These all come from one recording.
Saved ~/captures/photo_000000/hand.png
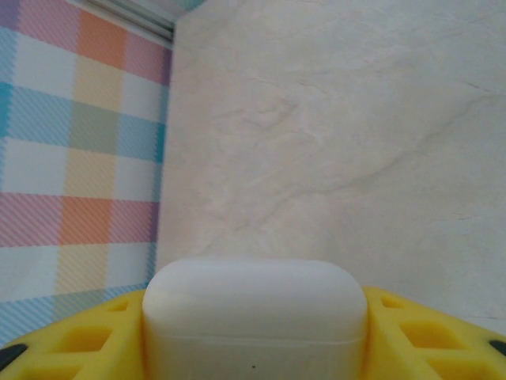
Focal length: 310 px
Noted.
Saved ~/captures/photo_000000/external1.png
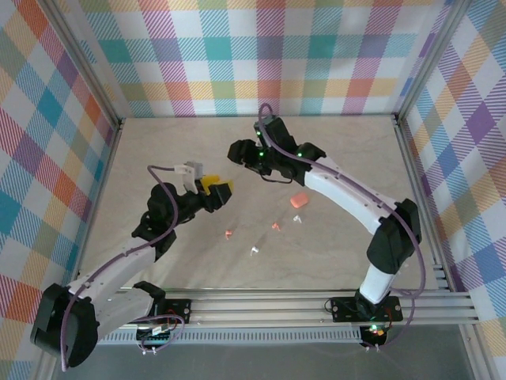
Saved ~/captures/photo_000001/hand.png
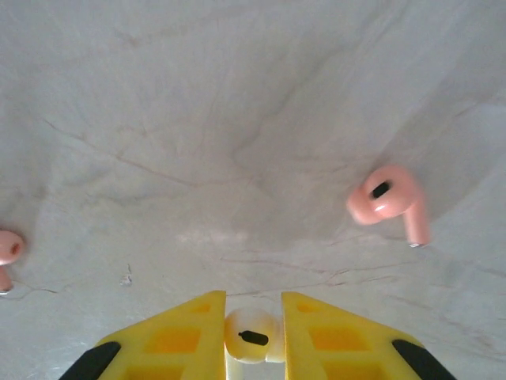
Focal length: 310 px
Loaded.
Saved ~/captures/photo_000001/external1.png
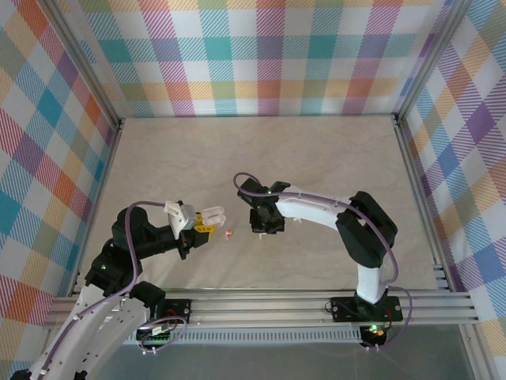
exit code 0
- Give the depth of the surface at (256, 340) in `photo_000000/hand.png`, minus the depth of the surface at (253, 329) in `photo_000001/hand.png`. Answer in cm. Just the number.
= -2.1
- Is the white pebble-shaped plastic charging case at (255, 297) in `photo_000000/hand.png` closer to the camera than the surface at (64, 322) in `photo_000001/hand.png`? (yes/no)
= Yes.
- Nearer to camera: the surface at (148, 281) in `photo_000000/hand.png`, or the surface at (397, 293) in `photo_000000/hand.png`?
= surface at (397, 293) in `photo_000000/hand.png`
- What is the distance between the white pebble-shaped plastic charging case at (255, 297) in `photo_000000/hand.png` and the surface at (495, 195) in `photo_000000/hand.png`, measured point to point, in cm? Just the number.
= 27.1
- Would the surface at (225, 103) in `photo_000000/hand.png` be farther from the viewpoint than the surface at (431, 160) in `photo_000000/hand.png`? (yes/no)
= Yes.
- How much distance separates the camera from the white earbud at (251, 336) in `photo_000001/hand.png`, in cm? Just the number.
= 8.8
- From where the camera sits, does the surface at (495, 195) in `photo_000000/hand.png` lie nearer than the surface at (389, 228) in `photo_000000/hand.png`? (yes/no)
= Yes.
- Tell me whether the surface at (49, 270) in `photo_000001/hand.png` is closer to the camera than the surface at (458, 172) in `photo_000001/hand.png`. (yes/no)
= No.
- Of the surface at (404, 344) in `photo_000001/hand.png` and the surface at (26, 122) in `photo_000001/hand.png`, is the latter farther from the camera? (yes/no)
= Yes.
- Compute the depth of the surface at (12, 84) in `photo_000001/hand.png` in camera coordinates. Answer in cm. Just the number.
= 10.9
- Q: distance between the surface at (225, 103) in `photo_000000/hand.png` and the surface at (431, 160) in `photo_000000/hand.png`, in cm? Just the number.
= 32.3
